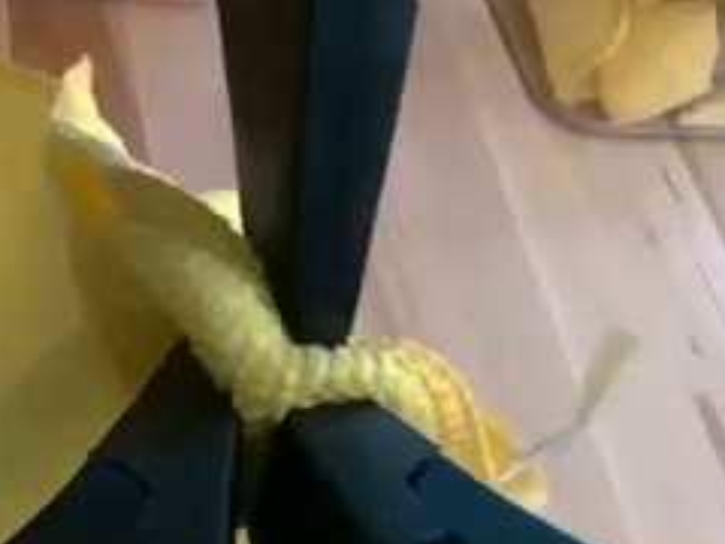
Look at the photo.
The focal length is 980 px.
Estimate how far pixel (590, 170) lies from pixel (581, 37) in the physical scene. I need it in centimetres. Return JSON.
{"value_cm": 5.2}
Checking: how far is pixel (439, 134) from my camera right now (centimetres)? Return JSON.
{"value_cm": 38.6}
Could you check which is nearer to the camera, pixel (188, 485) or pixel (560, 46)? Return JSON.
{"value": "pixel (188, 485)"}
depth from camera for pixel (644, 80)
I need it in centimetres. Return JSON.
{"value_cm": 39.7}
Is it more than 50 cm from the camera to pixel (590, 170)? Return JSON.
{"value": false}
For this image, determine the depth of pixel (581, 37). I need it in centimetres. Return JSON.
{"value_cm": 39.6}
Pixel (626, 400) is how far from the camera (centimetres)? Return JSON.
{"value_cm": 35.4}
